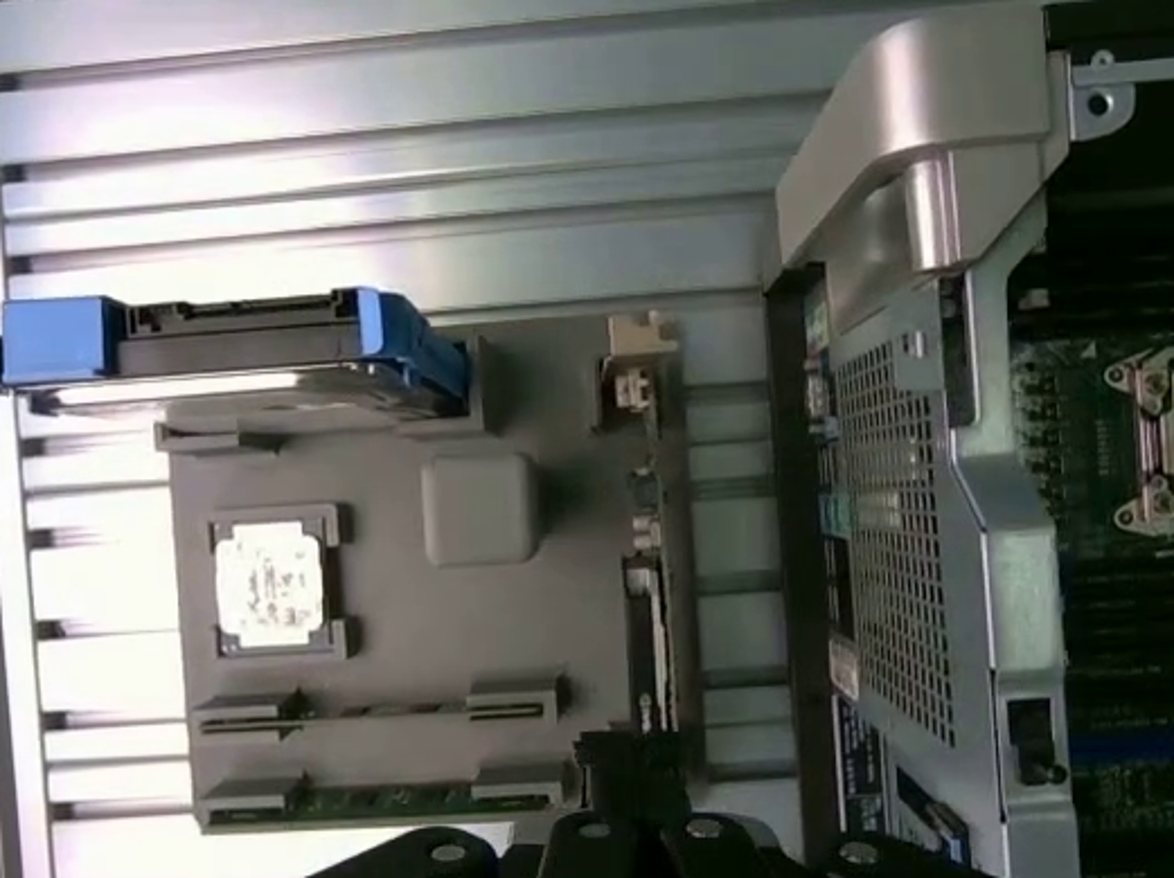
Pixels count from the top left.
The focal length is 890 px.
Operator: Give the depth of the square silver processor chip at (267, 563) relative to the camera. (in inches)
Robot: 14.1 inches
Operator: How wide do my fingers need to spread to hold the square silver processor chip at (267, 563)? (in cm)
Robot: 4.4 centimetres
